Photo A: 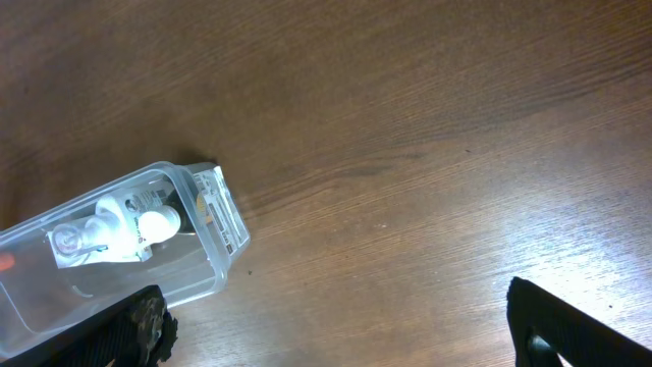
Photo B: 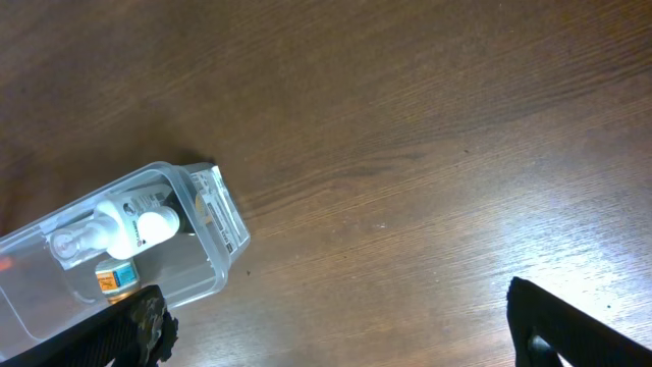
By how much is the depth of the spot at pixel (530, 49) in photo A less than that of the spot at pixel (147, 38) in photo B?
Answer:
2.4 inches
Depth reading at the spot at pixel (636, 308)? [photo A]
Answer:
13.5 inches
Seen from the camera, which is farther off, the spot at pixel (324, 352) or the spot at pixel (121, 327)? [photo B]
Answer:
the spot at pixel (324, 352)
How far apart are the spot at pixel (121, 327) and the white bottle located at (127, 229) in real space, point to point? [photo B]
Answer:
10.9 inches
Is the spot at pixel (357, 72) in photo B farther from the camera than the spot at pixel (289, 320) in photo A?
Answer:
no
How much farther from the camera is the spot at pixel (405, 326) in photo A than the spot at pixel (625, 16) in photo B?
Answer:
3.8 inches
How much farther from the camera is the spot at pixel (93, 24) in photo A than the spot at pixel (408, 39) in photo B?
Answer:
2.2 inches
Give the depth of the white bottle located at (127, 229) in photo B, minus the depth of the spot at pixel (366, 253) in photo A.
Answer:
-2.9 inches
